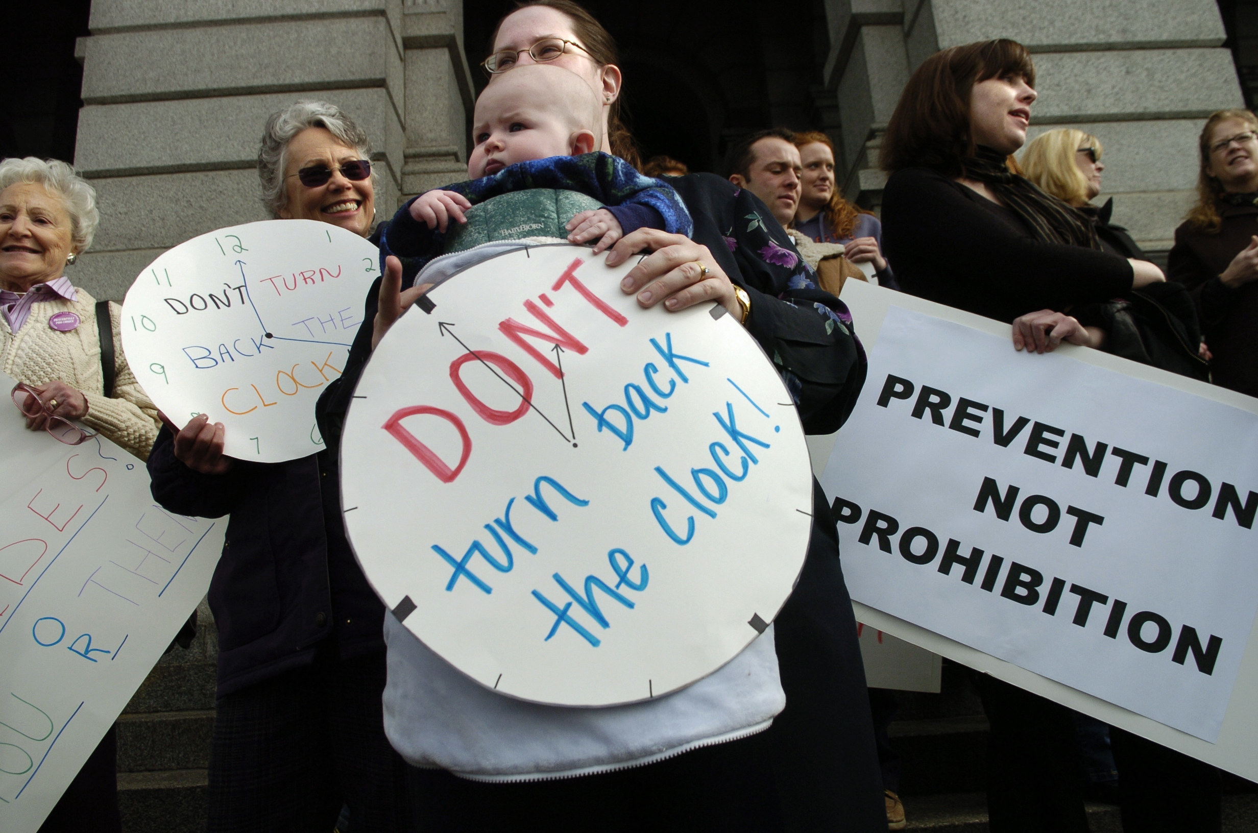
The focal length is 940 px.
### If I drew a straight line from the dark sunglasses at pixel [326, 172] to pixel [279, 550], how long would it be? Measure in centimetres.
69.0 cm

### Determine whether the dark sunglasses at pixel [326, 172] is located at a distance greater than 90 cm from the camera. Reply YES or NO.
YES

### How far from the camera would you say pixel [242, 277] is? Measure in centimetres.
142.1 cm

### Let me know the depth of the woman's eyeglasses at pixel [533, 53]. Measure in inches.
45.8 in

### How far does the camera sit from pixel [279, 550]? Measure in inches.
52.3 in

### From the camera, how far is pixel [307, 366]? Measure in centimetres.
137.3 cm

